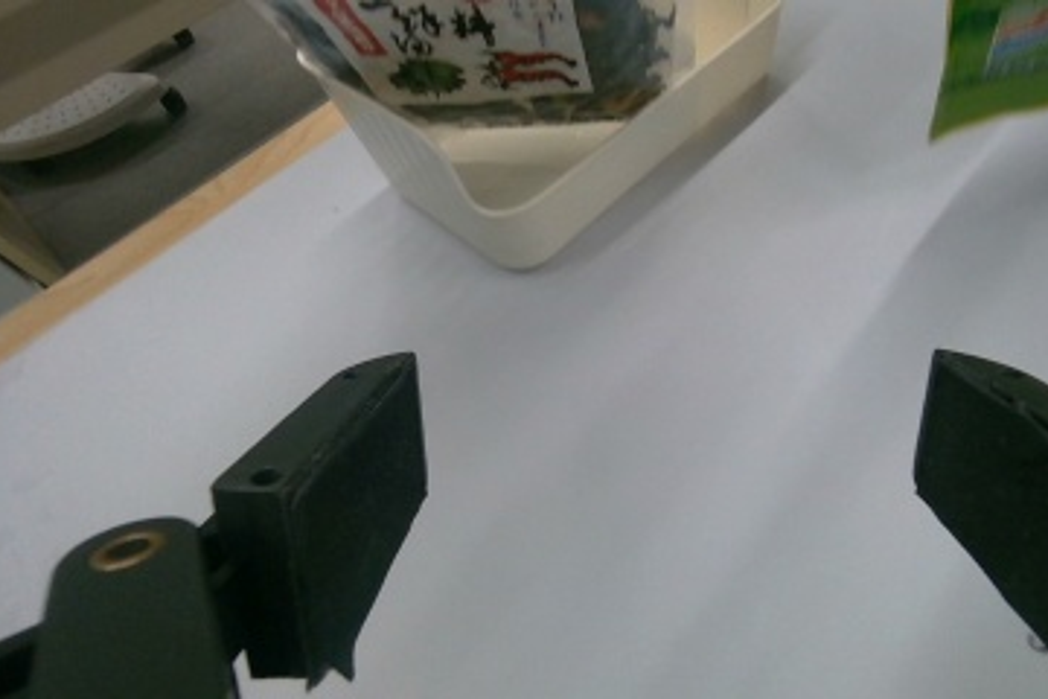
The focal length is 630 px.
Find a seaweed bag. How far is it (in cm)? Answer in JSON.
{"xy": [475, 62], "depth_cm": 26.0}
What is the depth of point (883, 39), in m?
0.39
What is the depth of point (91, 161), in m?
1.48
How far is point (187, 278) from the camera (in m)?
0.36
